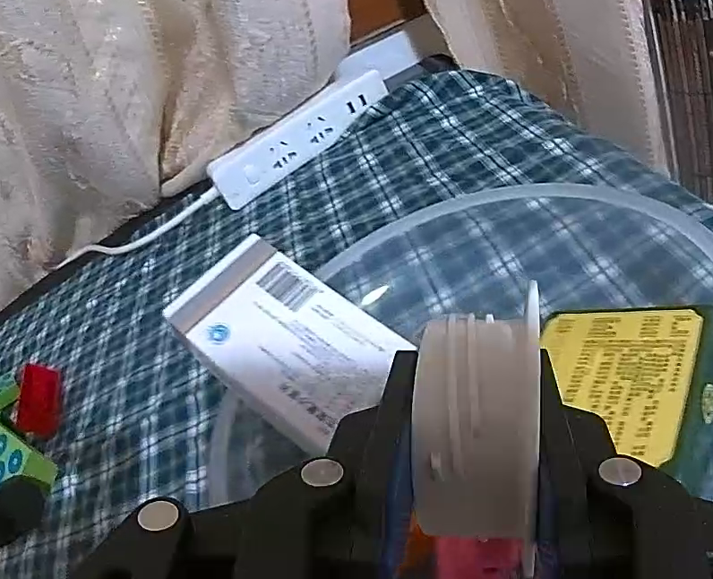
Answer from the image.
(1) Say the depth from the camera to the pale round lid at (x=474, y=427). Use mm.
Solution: It's about 89 mm away.
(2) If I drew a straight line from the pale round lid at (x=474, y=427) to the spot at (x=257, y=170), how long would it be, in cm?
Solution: About 43.3 cm.
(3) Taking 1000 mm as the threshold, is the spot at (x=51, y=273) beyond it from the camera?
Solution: Nope.
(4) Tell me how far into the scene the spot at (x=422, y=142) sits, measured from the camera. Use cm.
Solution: 42.5 cm.
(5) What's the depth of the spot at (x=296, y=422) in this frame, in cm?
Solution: 21.9 cm from the camera.
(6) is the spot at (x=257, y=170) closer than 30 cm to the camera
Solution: Nope.
